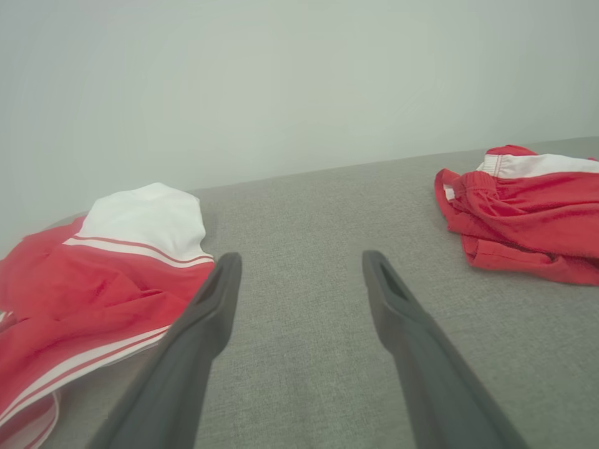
how much farther is point (x=65, y=75) compared to point (x=194, y=326)
Just about 17.0 inches.
does point (x=506, y=294) sit closer to the lens than point (x=442, y=111) does
yes
I'd like to know the distance between point (x=506, y=294) and point (x=194, y=326).
Straight line: 10.4 inches.
Any idea how far point (x=442, y=111) is from point (x=65, y=75)?
Around 27.2 inches, point to point.
Let me know the depth of point (x=319, y=62).
Maybe 21.8 inches.
